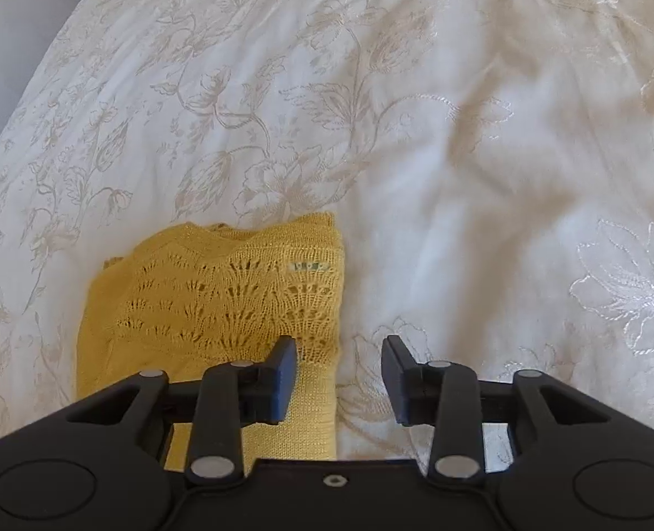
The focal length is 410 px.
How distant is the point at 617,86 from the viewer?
0.542ft

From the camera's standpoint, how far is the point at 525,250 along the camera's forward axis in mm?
165

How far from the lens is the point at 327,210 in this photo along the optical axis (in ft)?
0.743

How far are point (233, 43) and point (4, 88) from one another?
1.472 metres

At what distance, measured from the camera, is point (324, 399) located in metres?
0.178

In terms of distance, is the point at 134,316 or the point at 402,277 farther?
the point at 134,316

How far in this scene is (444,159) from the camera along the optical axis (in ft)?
0.673

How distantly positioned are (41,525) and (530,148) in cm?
22.4

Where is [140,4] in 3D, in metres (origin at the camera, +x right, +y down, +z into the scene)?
(-0.318, -0.433, 0.540)

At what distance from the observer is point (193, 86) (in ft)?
1.129

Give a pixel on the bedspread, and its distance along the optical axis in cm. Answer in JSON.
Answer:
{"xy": [499, 136], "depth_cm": 19.4}

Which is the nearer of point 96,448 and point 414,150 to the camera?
point 96,448

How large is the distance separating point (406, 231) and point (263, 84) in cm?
18.1

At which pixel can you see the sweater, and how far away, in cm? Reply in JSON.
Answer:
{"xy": [220, 297], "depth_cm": 20.8}

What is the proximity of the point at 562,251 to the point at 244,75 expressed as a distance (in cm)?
27.8

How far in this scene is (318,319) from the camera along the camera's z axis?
19.2 cm

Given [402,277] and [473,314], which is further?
[402,277]

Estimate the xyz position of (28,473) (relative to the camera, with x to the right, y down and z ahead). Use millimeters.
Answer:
(-47, 33, 46)

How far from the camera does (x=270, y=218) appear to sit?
245 millimetres
